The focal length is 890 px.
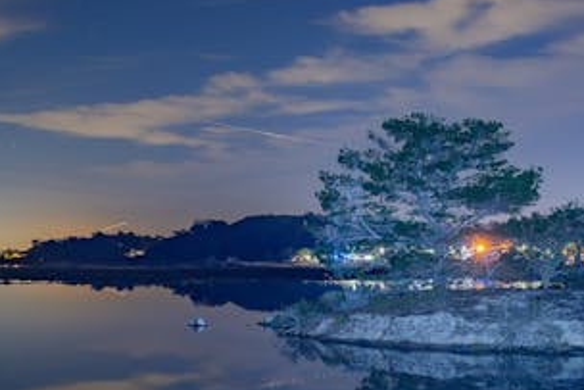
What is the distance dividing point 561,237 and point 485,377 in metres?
26.4

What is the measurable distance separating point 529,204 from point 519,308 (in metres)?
7.85

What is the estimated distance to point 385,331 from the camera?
50161 millimetres

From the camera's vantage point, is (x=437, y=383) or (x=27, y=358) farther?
(x=27, y=358)

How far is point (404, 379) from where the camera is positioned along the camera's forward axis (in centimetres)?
3500

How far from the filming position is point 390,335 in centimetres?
4953

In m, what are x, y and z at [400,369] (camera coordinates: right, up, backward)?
(4.70, -7.53, -38.06)

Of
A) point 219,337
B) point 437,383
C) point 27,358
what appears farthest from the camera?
point 219,337

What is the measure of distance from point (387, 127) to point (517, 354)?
56.2 feet

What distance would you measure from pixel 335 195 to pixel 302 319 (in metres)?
8.03

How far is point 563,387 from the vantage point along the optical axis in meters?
32.5

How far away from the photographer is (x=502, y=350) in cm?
4411

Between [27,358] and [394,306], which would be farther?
[394,306]

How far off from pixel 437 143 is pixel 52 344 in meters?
24.3

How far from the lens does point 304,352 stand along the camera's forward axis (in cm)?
4495

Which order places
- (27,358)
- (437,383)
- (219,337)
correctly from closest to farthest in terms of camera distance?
1. (437,383)
2. (27,358)
3. (219,337)

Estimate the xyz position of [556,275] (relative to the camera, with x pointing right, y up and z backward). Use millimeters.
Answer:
(20975, -6472, -69027)

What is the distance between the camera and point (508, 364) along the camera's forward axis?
39.3 m

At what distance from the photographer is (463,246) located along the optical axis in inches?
2255

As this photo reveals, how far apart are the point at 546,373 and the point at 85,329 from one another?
3221 centimetres

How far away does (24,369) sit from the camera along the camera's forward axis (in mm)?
39494

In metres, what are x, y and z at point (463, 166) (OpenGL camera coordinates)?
(10.47, 1.70, -53.42)
